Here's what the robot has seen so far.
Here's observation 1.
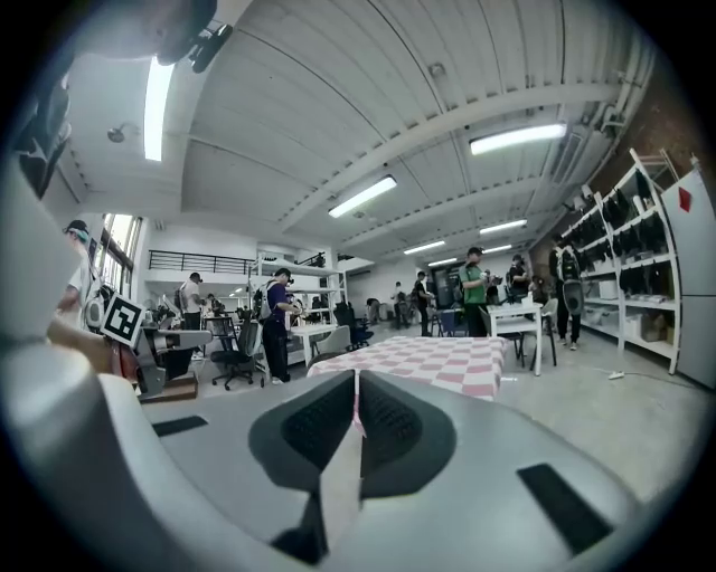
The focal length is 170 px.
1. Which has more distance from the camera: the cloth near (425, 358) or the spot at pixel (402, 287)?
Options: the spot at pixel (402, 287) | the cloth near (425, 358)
the spot at pixel (402, 287)
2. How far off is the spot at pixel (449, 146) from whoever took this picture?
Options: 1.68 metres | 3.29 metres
1.68 metres
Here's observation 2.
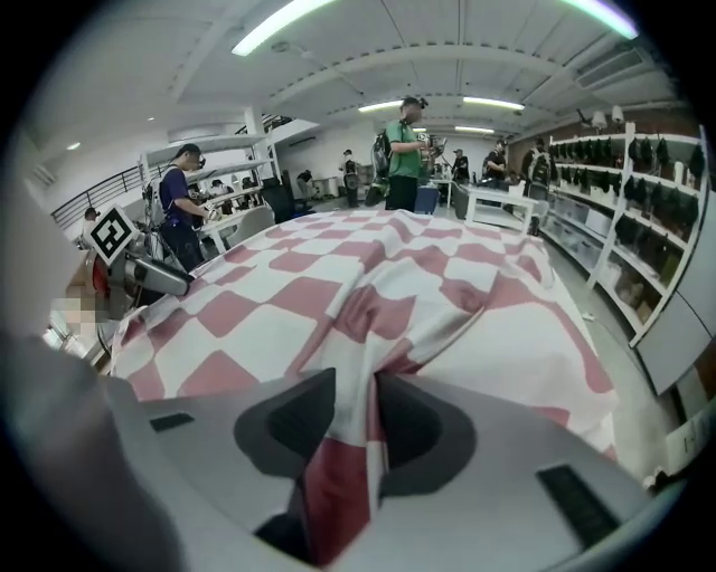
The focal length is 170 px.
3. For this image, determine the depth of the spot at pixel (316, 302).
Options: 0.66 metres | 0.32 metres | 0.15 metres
0.15 metres
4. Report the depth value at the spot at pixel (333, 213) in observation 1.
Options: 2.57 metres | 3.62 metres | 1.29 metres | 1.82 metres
2.57 metres
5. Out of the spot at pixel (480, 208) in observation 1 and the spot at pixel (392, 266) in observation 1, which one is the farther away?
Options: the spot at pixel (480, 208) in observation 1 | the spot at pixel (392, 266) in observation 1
the spot at pixel (392, 266) in observation 1
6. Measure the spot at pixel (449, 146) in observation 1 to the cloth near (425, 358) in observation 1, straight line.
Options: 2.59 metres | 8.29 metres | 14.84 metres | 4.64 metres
2.59 metres
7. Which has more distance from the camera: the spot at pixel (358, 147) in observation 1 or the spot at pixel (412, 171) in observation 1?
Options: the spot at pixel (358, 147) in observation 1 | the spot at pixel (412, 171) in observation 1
the spot at pixel (412, 171) in observation 1
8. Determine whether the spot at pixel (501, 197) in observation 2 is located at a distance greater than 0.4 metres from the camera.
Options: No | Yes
Yes
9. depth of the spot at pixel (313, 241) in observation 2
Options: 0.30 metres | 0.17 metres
0.30 metres
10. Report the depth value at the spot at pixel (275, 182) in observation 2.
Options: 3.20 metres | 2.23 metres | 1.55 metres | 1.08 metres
2.23 metres
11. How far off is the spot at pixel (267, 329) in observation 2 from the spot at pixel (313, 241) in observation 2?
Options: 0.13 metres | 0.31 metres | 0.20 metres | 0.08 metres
0.20 metres
